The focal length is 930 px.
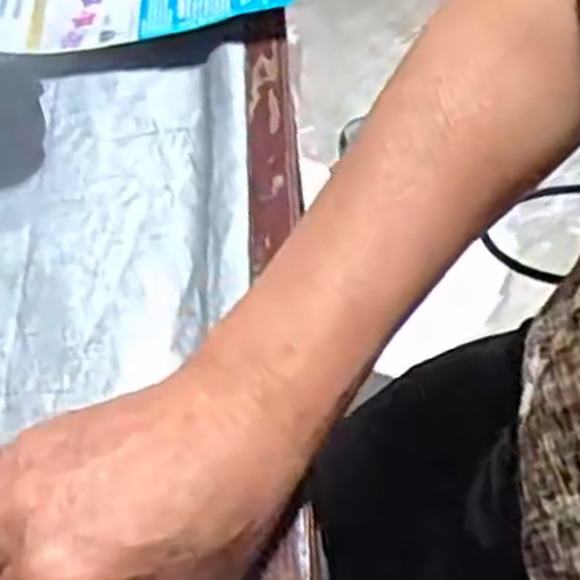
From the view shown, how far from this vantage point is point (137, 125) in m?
0.458

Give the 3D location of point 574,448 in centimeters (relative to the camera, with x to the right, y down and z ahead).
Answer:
(10.0, 5.5, 33.9)

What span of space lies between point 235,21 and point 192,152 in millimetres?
76

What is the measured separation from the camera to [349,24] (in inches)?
59.68

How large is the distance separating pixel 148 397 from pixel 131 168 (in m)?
0.160

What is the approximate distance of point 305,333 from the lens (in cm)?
31.6

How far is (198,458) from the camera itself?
0.967 ft

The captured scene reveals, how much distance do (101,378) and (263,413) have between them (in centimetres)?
10.2

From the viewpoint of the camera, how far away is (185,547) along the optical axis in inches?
11.18

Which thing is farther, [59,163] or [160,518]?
[59,163]

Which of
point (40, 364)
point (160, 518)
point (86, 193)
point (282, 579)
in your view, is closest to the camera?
point (160, 518)

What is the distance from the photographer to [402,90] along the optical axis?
1.148ft

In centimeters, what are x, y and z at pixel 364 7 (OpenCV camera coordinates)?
(12.7, -48.6, 155.9)

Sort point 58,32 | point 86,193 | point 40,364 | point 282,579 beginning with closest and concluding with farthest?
point 282,579 → point 40,364 → point 86,193 → point 58,32

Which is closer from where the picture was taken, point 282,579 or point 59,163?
point 282,579

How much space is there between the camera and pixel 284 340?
31.6 cm

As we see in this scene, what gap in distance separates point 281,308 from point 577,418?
111 mm

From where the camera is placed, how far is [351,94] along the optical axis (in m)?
1.464

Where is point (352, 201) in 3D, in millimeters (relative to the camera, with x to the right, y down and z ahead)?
(23, -33, 338)

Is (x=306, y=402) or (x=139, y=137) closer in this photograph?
(x=306, y=402)

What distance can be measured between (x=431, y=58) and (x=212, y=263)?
0.126m

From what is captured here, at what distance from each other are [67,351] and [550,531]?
0.201 metres

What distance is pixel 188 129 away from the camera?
0.448m
